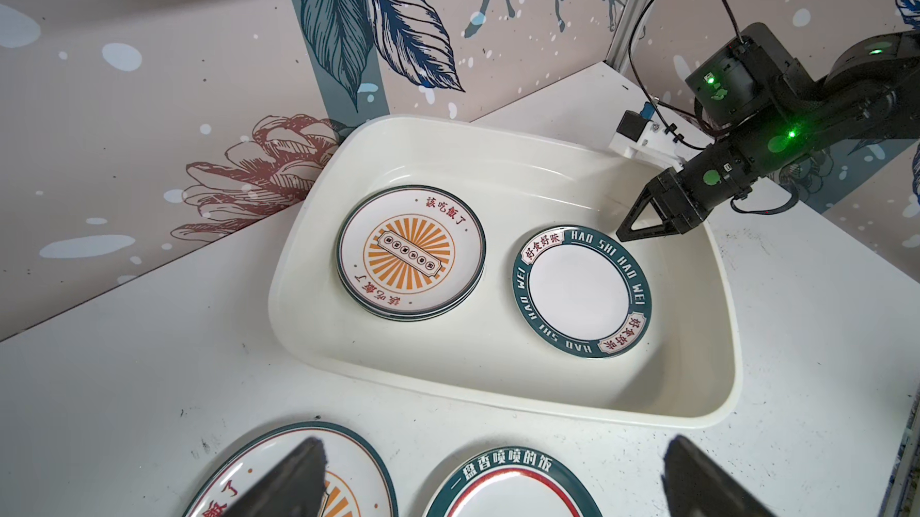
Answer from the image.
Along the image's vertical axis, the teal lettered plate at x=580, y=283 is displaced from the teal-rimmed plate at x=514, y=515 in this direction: up.
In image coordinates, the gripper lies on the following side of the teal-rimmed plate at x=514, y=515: left.
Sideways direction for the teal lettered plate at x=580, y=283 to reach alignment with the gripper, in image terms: left.
